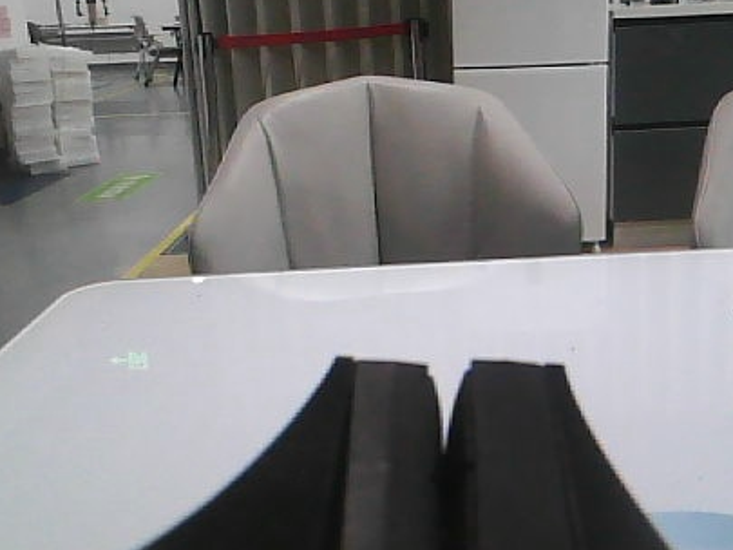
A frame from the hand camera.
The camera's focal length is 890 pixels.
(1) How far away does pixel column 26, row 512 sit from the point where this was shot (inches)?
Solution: I'd say 21.0 in.
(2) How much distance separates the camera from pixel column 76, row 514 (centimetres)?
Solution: 52.6 cm, roughly.
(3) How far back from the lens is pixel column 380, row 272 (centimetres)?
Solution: Looks like 90.8 cm.
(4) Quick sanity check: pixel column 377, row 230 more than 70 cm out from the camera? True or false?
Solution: true
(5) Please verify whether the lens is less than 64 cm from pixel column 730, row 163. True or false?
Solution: false
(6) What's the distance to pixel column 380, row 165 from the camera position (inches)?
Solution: The camera is 47.4 in from pixel column 380, row 165.
